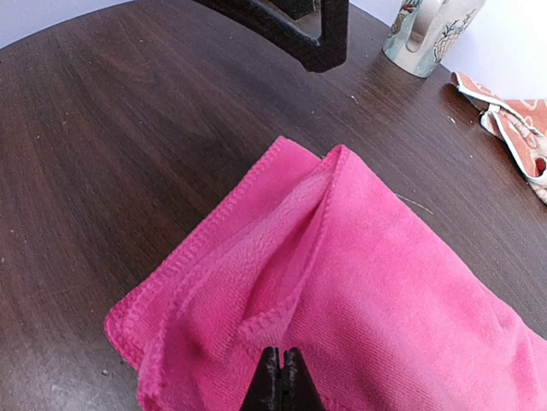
Given that the shell-print mug at (426, 27) won't move, must the pink towel at (312, 260) go left or right to reach it?
Right
Is the shell-print mug at (426, 27) at a larger or smaller distance from the camera than the pink towel at (312, 260)? Say farther or closer.
Farther
Compared to the shell-print mug at (426, 27), is the pink towel at (312, 260) down or up on screen?
Down
